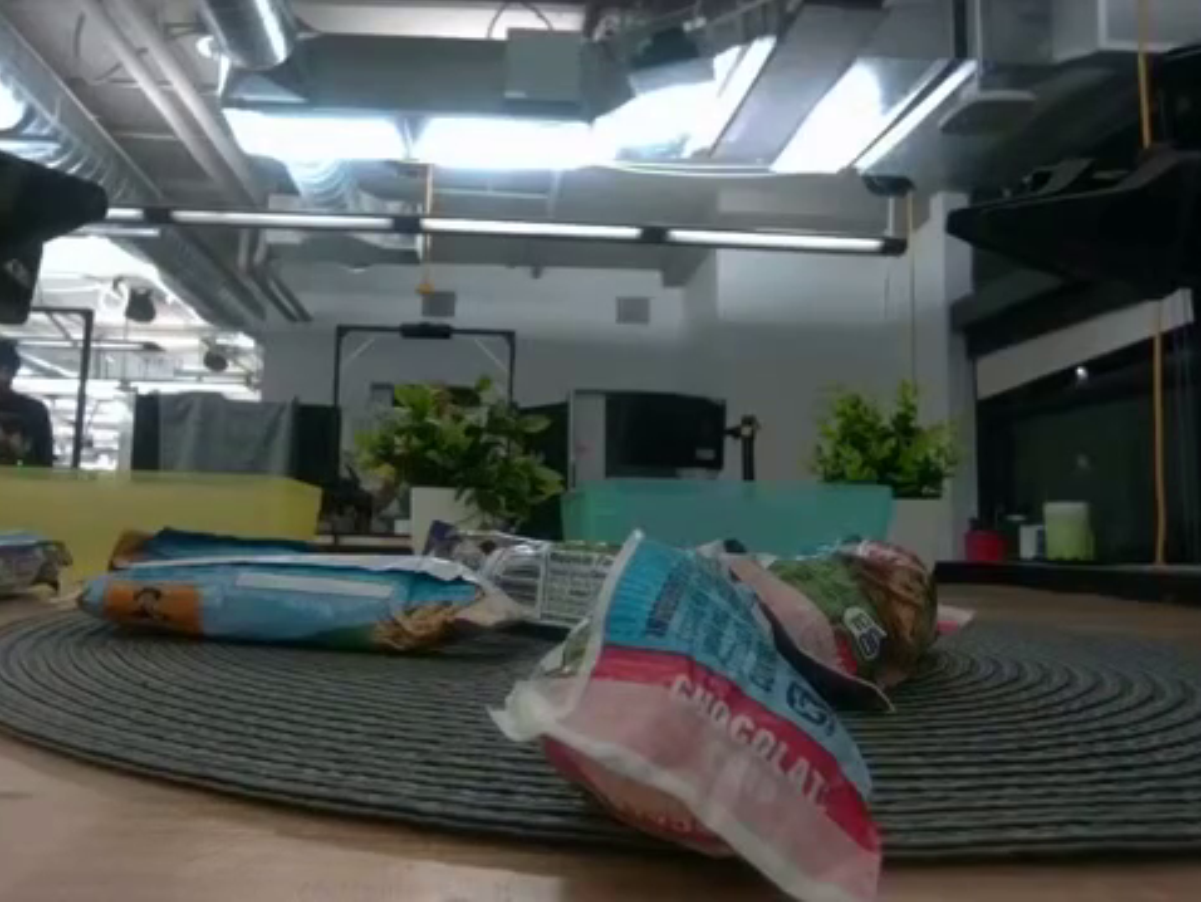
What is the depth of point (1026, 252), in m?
0.371
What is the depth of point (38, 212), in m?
0.377
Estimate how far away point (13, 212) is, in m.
0.371
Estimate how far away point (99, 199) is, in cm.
38.6
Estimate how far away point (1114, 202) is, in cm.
35.4
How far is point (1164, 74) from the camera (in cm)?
38.1
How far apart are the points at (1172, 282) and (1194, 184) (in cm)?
3.9
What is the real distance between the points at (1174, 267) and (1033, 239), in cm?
5.3
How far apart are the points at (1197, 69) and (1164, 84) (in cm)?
2.1
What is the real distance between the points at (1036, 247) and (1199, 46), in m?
0.104
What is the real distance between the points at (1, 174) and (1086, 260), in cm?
49.0
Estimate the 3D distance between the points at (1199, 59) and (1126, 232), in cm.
8.1
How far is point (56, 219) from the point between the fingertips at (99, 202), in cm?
2.1
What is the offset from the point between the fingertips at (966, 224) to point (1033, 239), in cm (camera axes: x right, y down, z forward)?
1.7, 1.3, -2.3
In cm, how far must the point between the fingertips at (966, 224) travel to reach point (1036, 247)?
3.3
